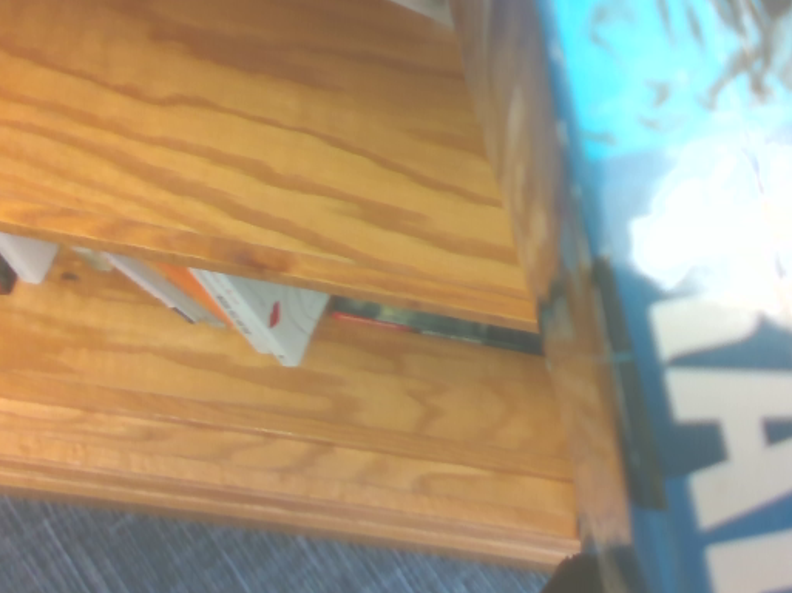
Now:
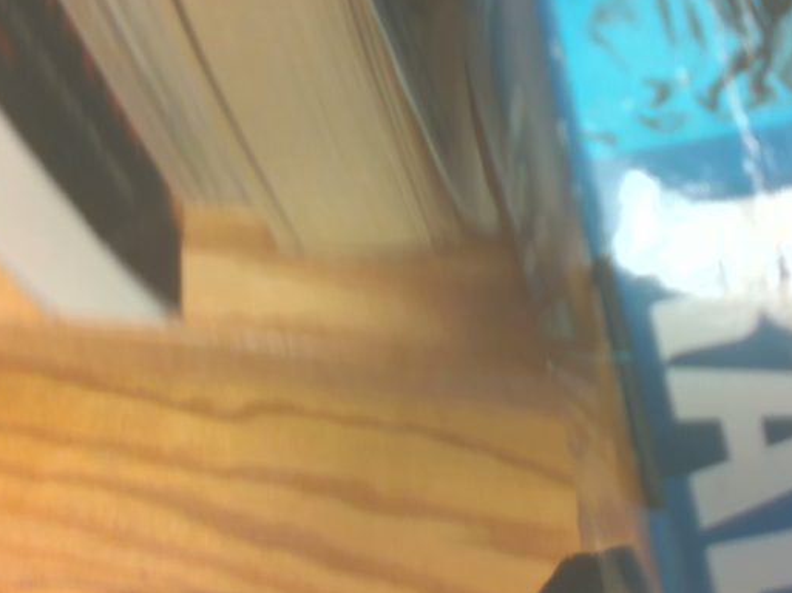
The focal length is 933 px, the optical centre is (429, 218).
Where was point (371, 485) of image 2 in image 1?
[268, 168]
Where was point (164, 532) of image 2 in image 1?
[98, 177]
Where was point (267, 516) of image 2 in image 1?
[183, 177]
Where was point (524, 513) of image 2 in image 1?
[388, 203]
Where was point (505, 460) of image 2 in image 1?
[378, 165]
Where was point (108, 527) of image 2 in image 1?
[52, 167]
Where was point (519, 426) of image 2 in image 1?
[393, 143]
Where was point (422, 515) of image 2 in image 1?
[307, 193]
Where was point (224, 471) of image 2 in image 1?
[150, 142]
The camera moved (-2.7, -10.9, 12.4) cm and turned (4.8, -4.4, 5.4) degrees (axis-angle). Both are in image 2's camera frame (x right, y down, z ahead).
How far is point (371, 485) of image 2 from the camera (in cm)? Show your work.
Match in image 1: (268, 168)
Lens distortion: small
With the camera's turn undone = (268, 168) rotated by (-4.8, 4.4, -5.4) degrees = (341, 258)
Parallax in y = 258 - 485 = -227 px
Pixels from centre = 258 - 218 = 40 px
Depth = (focal length * move down - pixels from centre * move ahead) / parallax = (933 * (-10.9) - 40 * 12.4) / (-227) = (-10169.7 - 496) / (-227) = -10665.7 / (-227) = 47.0 cm
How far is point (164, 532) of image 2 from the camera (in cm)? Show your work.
Match in image 1: (98, 177)
Lens distortion: small
With the camera's turn undone = (98, 177) rotated by (-4.8, 4.4, -5.4) degrees = (178, 282)
Parallax in y = 282 - 532 = -250 px
Pixels from centre = 282 - 218 = 64 px
Depth = (focal length * move down - pixels from centre * move ahead) / parallax = (933 * (-10.9) - 64 * 12.4) / (-250) = (-10169.7 - 793.6) / (-250) = -10963.3 / (-250) = 43.9 cm
